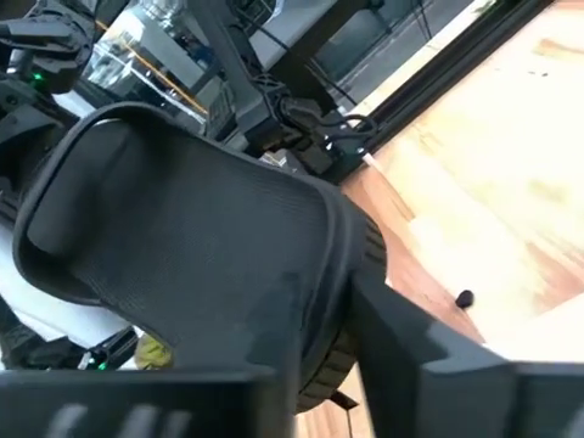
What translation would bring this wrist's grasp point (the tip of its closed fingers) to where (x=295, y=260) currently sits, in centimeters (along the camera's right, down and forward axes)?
(-0.9, -0.7, 0.1)

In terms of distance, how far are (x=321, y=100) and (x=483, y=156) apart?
0.204 m

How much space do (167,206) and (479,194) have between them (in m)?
0.334

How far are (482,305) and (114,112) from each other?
0.942 ft

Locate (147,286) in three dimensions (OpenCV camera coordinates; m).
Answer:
(-0.050, 0.023, 0.135)

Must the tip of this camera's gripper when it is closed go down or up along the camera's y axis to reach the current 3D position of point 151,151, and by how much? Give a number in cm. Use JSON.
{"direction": "up", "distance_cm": 4.3}

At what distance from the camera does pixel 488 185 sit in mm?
383

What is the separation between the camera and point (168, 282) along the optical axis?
132 millimetres

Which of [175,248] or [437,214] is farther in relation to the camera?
[437,214]

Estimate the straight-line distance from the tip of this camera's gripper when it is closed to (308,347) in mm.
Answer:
23

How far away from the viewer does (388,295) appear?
8.8cm

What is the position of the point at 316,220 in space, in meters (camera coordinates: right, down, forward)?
(0.007, 0.000, 0.108)

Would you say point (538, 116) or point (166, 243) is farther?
point (538, 116)

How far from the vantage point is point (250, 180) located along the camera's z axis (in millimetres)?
125

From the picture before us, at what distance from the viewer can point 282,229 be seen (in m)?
0.115

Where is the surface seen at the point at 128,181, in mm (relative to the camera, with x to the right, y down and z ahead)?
(-61, -14, 146)

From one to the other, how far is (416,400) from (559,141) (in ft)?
1.251

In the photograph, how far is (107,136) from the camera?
0.484 feet

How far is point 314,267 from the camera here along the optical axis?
10.3 cm

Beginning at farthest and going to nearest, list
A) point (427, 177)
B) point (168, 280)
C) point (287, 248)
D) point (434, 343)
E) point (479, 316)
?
point (427, 177)
point (479, 316)
point (168, 280)
point (287, 248)
point (434, 343)

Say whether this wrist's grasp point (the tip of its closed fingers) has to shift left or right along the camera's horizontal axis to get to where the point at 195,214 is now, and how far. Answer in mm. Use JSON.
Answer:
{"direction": "left", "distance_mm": 43}

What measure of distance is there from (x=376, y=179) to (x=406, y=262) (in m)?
0.171

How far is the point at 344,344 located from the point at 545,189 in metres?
0.317

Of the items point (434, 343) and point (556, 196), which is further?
point (556, 196)

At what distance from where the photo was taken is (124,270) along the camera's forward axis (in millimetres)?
141

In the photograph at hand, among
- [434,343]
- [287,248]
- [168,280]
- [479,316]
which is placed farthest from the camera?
[479,316]

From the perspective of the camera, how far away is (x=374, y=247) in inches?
4.22
